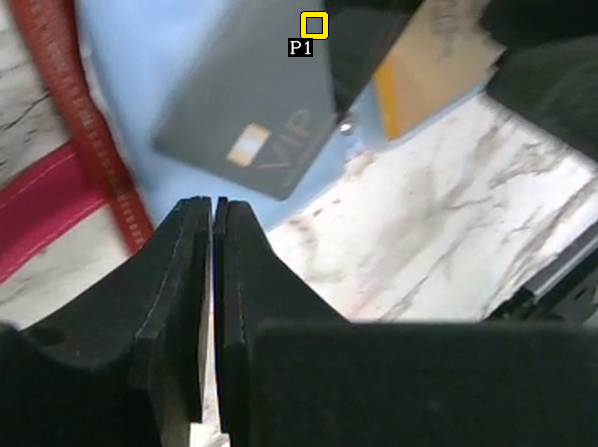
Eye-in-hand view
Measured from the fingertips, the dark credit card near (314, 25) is 54 mm away.
